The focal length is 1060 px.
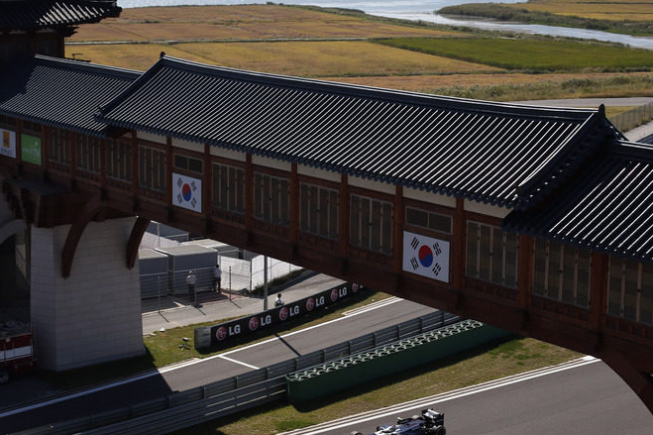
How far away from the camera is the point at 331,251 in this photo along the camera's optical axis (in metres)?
32.7

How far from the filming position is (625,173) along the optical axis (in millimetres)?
25403

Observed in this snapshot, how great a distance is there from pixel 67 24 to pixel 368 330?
67.2 feet

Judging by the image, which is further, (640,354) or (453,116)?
(453,116)

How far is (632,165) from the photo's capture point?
25518mm

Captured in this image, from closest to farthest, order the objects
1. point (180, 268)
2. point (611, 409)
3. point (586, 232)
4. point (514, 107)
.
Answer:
1. point (586, 232)
2. point (514, 107)
3. point (611, 409)
4. point (180, 268)

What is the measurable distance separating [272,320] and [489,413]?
14764 mm

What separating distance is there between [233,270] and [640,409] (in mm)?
28105

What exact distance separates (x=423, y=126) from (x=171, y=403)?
15687mm

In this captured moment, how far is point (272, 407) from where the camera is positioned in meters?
41.5

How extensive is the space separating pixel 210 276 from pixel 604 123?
114 feet

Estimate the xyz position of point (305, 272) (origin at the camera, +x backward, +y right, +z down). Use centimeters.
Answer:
(-5983, -117, 313)

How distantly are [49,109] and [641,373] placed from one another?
2742 cm

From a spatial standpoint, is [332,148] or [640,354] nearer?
[640,354]

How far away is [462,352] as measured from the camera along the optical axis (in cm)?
4579

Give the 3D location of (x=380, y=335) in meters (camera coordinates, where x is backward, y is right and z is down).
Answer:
(-46.70, 2.36, 5.20)

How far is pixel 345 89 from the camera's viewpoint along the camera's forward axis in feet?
113

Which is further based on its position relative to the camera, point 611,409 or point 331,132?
point 611,409

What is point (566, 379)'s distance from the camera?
42.3 metres

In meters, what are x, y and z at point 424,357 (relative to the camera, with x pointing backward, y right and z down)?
(-44.77, 4.15, 5.91)

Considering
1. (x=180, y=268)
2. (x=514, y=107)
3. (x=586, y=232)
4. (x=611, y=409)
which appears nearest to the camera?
(x=586, y=232)

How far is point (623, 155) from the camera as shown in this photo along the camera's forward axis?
25.9m

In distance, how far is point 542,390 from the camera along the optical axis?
41283 mm
